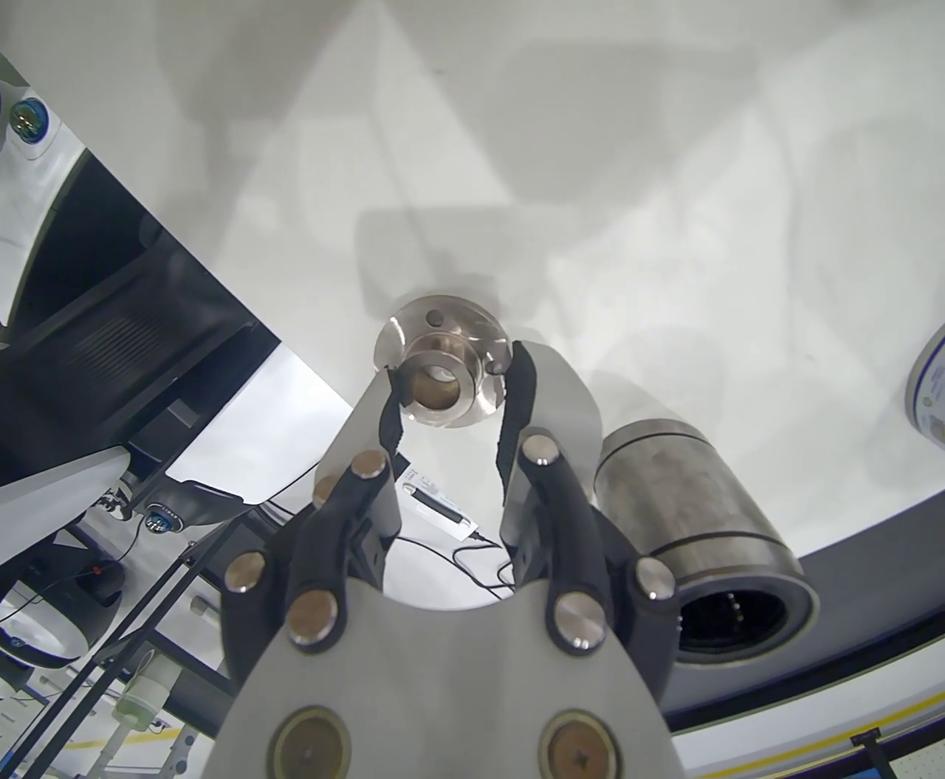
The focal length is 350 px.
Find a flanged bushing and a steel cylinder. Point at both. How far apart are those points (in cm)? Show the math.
Flanged bushing: pixel (442, 353), depth ≈ 11.8 cm
Steel cylinder: pixel (692, 517), depth ≈ 10.1 cm
Difference across the image ≈ 9.0 cm
Depth difference = 11.8 - 10.1 = 1.7 cm
Straight-line distance = √(difference across the image² + depth difference²) = √(9.0² + 1.7²) = 9.2 cm
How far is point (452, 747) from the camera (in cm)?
4.4
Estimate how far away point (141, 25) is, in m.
0.11
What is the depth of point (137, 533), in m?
1.18
